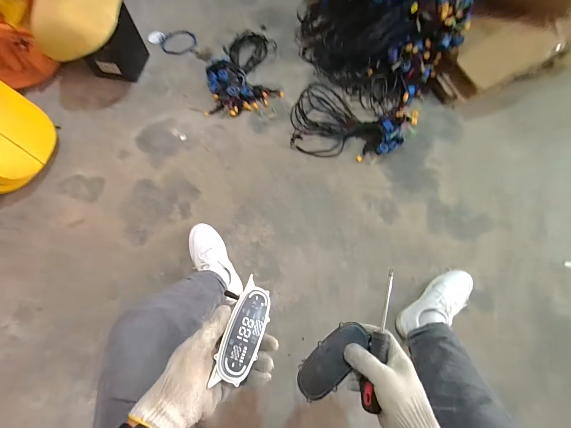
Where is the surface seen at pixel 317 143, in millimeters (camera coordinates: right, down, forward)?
(114, -255, 1035)

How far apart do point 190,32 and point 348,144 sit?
86.9 centimetres

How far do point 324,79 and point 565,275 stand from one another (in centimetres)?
99.2

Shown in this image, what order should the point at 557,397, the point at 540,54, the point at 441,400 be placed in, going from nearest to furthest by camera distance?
the point at 441,400
the point at 557,397
the point at 540,54

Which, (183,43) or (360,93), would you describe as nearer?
(360,93)

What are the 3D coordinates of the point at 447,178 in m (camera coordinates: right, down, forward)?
(0.561, -0.124, 0.994)

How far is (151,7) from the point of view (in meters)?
1.317

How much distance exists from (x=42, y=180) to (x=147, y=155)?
1.141ft

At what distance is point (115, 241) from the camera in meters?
0.921

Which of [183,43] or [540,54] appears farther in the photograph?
[183,43]

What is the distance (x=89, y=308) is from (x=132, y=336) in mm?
604

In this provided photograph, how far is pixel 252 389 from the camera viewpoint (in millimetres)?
773

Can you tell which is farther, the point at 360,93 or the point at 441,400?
the point at 360,93

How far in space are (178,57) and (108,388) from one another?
1.234 m

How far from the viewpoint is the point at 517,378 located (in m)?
0.768

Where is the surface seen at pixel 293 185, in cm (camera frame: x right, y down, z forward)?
(2.8, -9.5, 95.5)

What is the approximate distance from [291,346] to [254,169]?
1.887 feet

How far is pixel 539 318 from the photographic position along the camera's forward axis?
0.800 meters

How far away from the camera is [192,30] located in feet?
4.101

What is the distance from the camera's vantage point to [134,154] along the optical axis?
103.7cm

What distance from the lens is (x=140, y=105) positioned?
1110 millimetres

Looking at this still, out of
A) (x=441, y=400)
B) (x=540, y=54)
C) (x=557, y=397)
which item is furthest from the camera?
(x=540, y=54)

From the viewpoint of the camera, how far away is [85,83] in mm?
1168
